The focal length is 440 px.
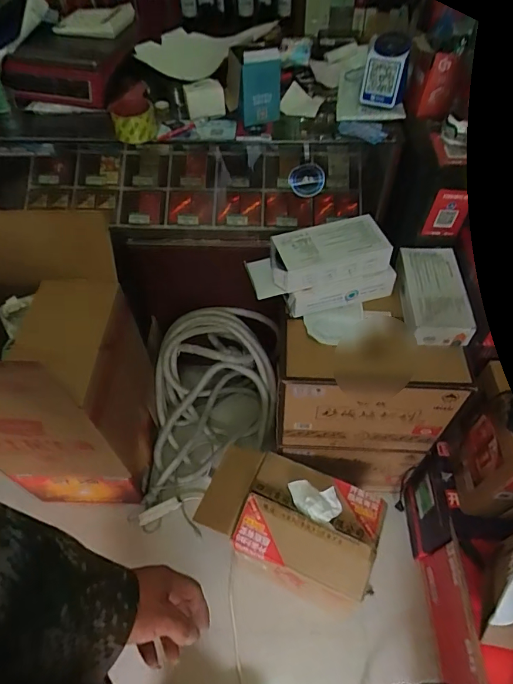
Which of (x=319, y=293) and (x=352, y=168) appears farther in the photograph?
(x=352, y=168)

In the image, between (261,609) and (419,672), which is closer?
(419,672)

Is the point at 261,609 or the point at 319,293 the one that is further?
the point at 261,609

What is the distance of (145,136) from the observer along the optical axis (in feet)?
2.94

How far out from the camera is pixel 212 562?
1.20 metres

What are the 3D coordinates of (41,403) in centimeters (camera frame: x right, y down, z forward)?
(-38.5, 11.1, 78.1)

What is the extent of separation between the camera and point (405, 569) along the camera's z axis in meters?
1.16

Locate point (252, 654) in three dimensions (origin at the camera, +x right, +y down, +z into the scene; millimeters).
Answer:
(-10, 794, 1110)

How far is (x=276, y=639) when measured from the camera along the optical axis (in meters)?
1.13

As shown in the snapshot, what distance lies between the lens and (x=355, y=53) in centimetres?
102.5

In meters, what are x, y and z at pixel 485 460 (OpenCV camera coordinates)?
(0.458, 0.236, 0.873)

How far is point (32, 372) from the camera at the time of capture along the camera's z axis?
697 millimetres

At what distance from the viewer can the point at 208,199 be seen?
44.30 inches

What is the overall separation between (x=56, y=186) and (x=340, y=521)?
1083 millimetres

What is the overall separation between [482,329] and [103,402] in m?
0.95

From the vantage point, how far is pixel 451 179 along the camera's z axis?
0.85 m

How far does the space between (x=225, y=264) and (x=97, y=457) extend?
1.920 feet

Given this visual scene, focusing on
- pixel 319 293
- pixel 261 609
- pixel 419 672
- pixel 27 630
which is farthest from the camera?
pixel 261 609

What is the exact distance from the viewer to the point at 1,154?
94.3 cm

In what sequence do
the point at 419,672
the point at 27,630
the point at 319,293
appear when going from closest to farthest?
the point at 27,630 → the point at 319,293 → the point at 419,672

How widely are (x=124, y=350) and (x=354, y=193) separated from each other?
0.74m

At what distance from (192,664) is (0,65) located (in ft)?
4.73

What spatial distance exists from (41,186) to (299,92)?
0.68 m
